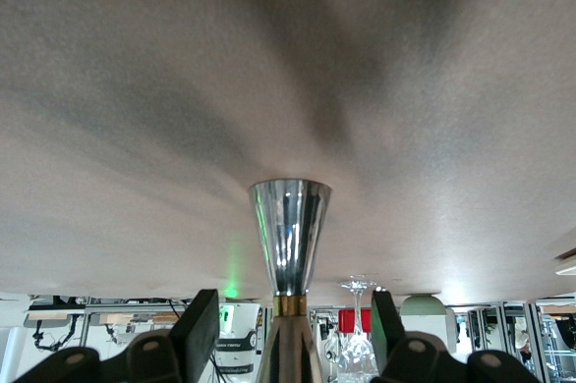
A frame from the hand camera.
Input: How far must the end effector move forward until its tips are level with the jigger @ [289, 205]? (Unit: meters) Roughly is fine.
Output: 0.01 meters
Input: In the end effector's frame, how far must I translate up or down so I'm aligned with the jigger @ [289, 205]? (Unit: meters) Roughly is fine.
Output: up 0.05 meters
